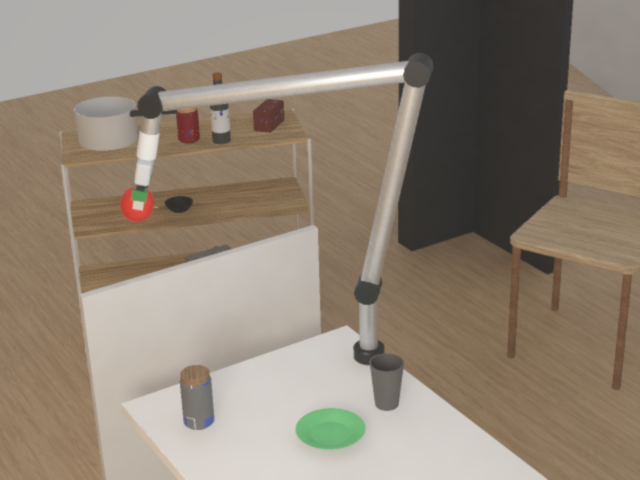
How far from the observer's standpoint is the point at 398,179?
2.604 m

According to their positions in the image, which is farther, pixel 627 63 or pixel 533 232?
pixel 627 63

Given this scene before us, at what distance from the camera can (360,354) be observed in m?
2.805

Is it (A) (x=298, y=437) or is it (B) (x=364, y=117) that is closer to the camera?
(A) (x=298, y=437)

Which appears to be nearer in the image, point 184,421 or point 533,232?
point 184,421

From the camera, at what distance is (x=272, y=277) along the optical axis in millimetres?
2989

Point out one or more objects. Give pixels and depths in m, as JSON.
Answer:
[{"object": "plate", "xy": [330, 428], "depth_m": 2.587}, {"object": "cup", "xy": [386, 380], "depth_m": 2.601}]

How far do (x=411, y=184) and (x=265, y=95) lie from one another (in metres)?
2.217

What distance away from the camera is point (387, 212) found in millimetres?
2642

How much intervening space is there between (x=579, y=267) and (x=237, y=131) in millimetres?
1557

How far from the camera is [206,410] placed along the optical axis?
2581 millimetres

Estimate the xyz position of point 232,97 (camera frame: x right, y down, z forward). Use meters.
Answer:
(-0.190, -0.310, 2.600)

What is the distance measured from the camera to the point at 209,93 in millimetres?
2610

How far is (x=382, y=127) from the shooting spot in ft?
20.126

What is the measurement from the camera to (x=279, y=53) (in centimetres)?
729.0

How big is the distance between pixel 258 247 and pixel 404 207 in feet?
6.467

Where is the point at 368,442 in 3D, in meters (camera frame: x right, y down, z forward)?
(0.103, 0.431, 2.545)

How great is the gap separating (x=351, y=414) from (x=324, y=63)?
4705 millimetres
